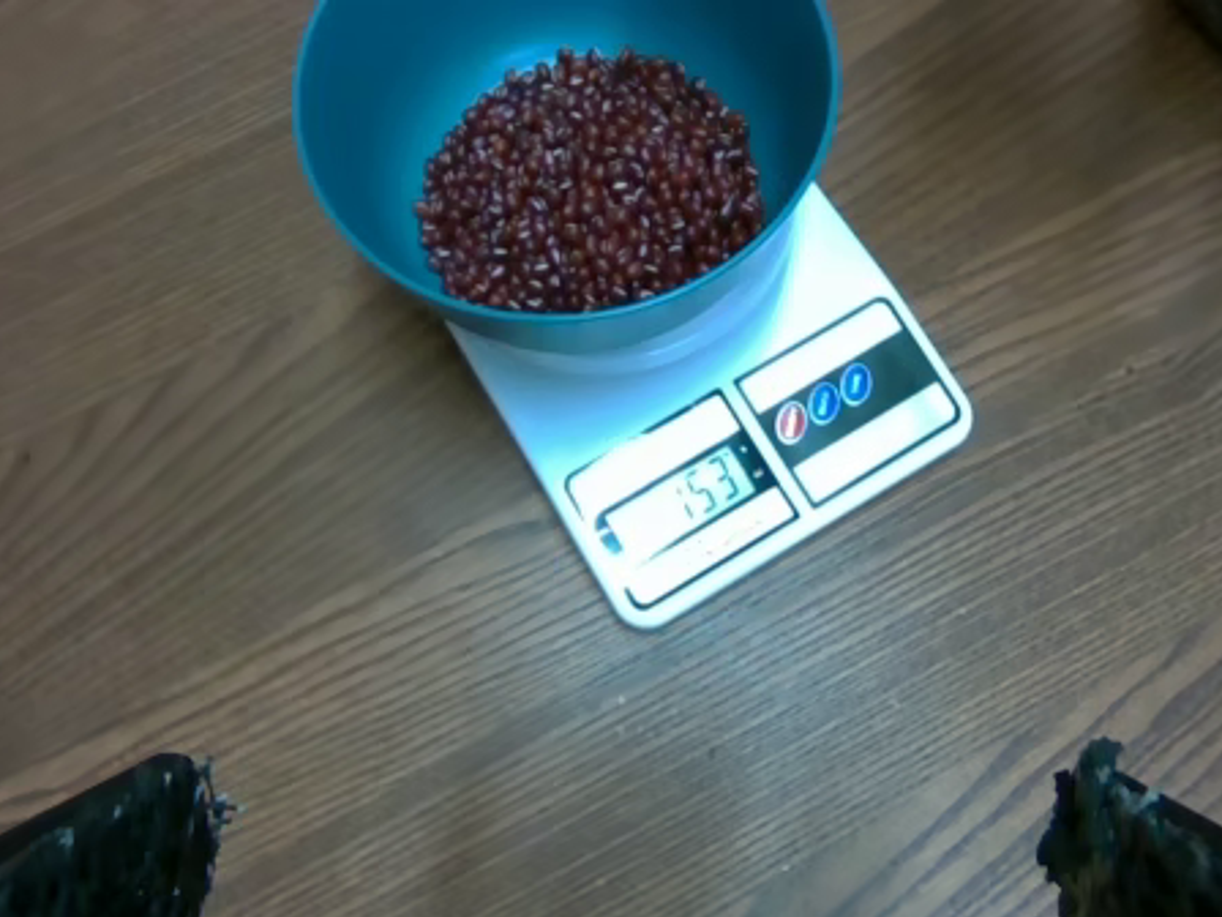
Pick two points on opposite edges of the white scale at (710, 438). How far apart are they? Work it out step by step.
True size ~ 15.1 cm
Edges: (544, 485), (888, 284)
Size in pixels = sqrt((888 - 544)**2 + (485 - 284)**2) = 398 px
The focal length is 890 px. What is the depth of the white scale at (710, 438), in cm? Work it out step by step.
Distance from the camera = focal length * true size / size in pixels = 890 * 15.1 / 398 = 33.8 cm
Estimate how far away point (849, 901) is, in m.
0.30
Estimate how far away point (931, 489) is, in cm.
33.8
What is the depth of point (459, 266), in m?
0.31
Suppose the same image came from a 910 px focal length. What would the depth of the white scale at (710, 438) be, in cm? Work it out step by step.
Distance from the camera = focal length * true size / size in pixels = 910 * 15.1 / 398 = 34.5 cm
